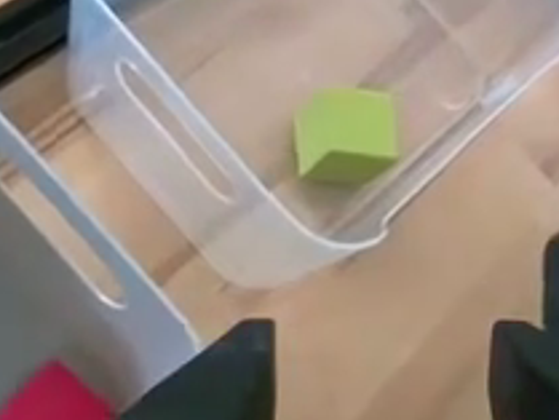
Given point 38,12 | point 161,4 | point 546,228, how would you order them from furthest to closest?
point 546,228 → point 161,4 → point 38,12

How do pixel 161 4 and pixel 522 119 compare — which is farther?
pixel 522 119

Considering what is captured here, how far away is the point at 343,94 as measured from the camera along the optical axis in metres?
0.340

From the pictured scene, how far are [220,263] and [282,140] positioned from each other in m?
0.063

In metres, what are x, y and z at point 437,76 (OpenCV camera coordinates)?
(0.074, -0.062, 0.400)

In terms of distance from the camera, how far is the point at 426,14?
0.410 m

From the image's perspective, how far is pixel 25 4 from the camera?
0.321 m

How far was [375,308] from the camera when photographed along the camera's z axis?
1.132ft

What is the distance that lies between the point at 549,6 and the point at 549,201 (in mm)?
112

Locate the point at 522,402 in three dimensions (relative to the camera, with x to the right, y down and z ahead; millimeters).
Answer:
(27, 21, 93)

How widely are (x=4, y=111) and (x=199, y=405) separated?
26.4 cm

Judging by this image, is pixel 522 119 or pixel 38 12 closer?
pixel 38 12

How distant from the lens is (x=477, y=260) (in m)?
0.370

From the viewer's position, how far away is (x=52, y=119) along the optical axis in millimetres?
327

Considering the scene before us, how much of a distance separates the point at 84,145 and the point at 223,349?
24.6cm

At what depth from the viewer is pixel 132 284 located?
23.8 cm

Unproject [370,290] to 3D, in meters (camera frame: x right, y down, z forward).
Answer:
(0.037, 0.032, 0.347)

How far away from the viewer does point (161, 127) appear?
28.5 cm

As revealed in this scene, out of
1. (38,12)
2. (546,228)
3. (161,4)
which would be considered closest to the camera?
(38,12)

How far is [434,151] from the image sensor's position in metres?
0.384

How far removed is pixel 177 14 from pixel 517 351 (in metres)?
0.291

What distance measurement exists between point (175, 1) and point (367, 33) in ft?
0.292

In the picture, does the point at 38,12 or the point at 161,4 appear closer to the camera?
the point at 38,12
